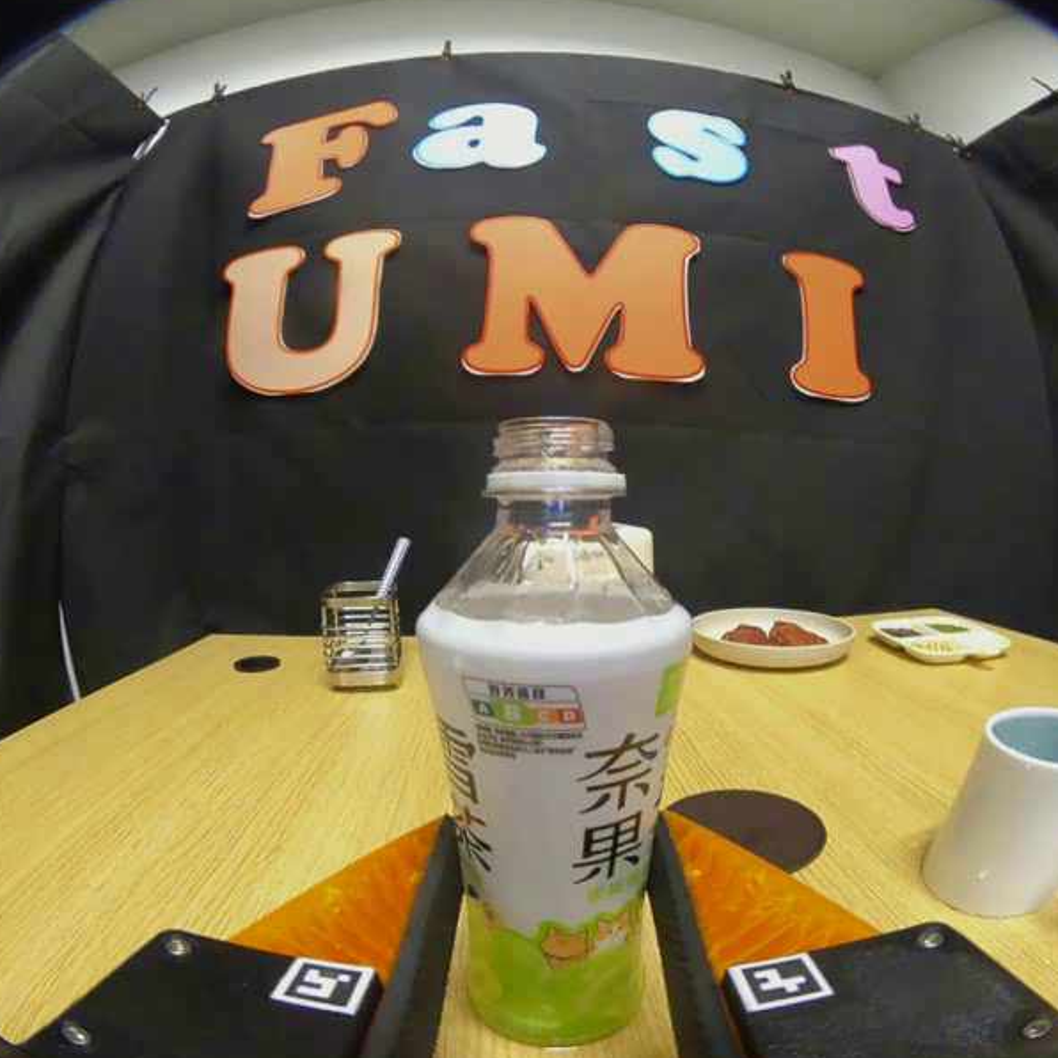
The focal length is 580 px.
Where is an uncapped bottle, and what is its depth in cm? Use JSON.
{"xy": [556, 753], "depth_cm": 10.0}
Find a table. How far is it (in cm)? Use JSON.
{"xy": [116, 805], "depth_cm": 23.9}
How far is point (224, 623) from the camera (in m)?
0.756
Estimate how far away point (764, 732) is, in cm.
37.6
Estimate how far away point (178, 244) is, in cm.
63.9
